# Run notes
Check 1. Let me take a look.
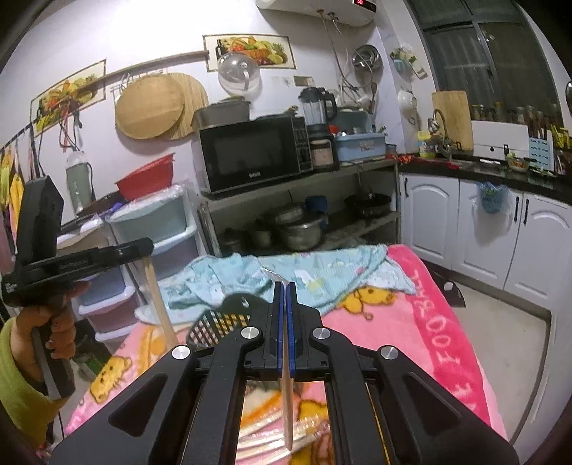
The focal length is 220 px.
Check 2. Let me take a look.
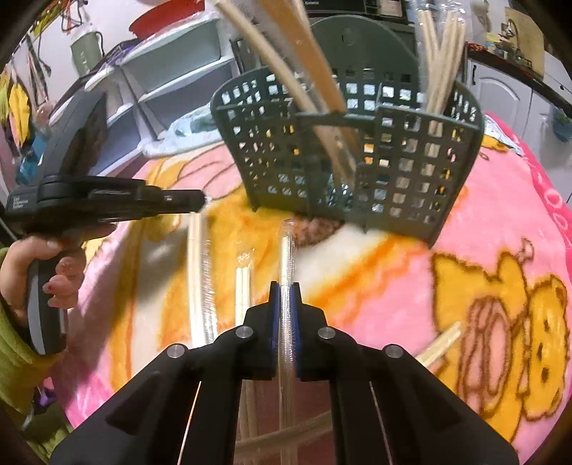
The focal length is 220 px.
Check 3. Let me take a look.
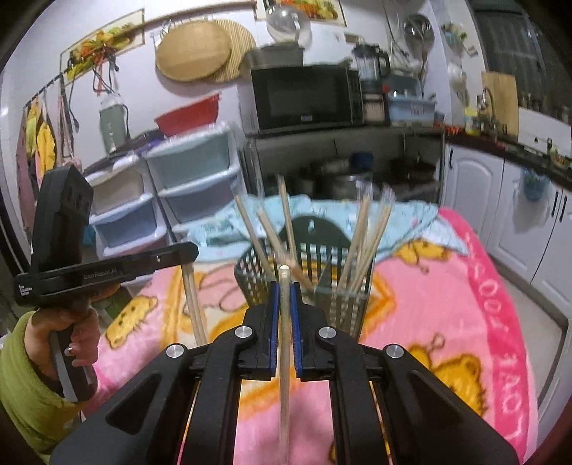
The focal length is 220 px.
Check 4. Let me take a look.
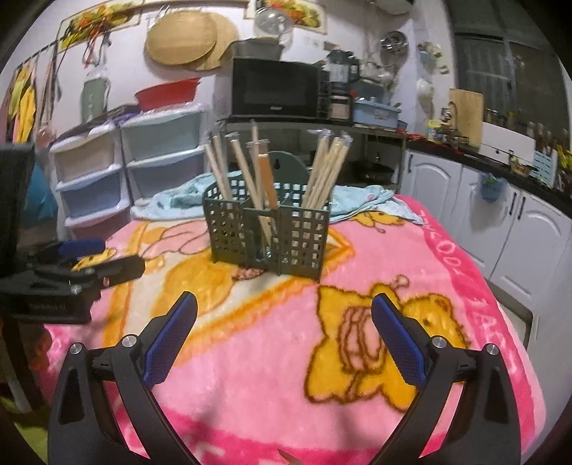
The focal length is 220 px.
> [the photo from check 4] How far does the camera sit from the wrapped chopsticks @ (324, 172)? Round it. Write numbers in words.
Thirty centimetres.
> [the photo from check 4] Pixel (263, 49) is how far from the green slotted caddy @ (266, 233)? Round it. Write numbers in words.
Eighty-four centimetres.
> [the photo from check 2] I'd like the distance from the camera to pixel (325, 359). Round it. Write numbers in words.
Seven centimetres.
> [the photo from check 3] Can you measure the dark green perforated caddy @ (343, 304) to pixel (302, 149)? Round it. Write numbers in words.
One hundred nine centimetres.
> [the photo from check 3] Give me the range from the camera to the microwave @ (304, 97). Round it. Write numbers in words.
Seventy-one centimetres.
